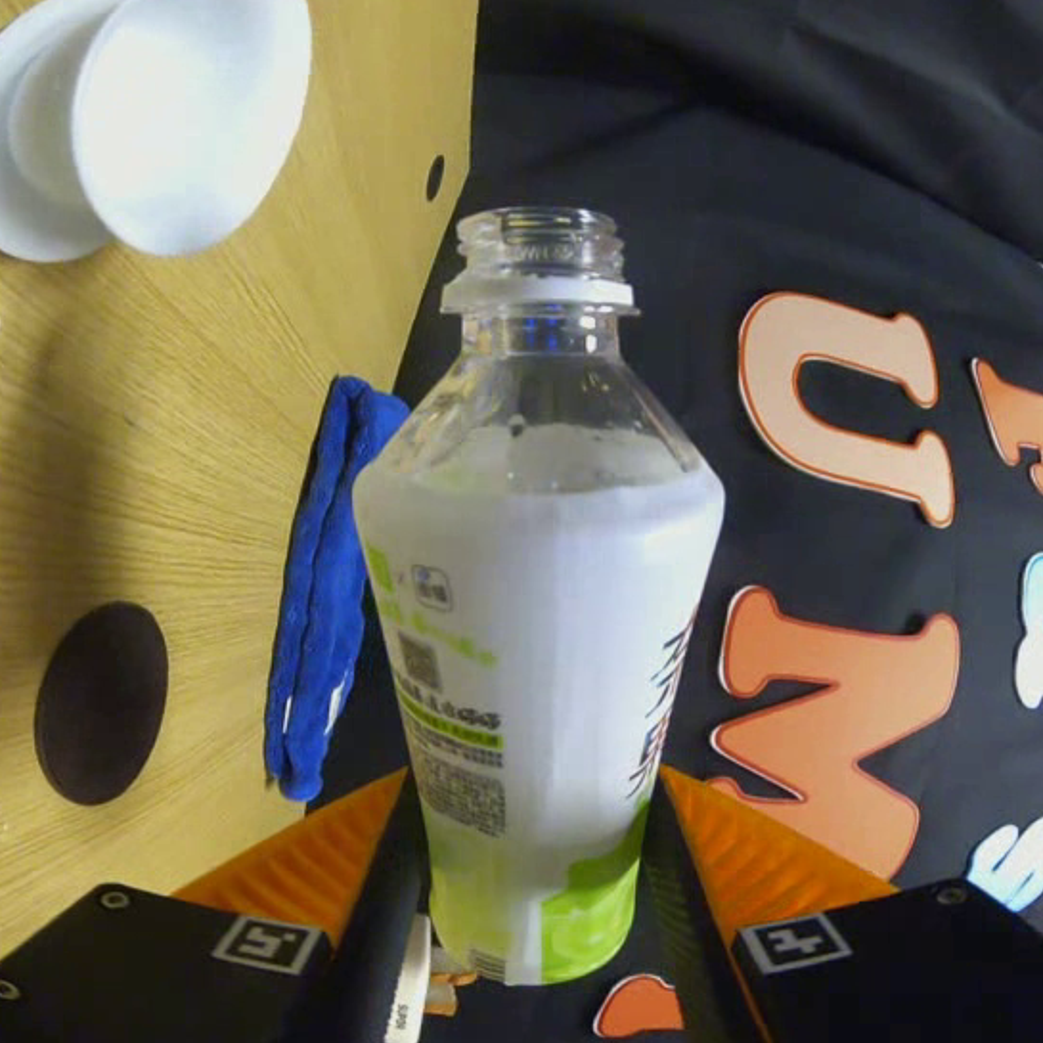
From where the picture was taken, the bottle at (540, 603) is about 8.2 centimetres away.
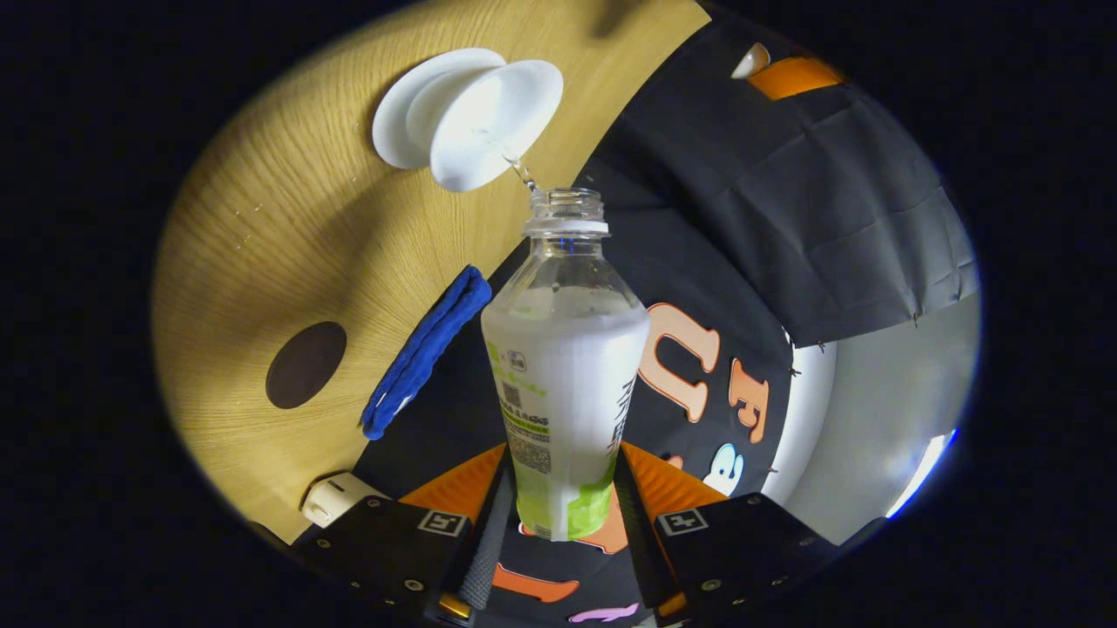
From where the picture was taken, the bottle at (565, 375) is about 8.2 centimetres away.
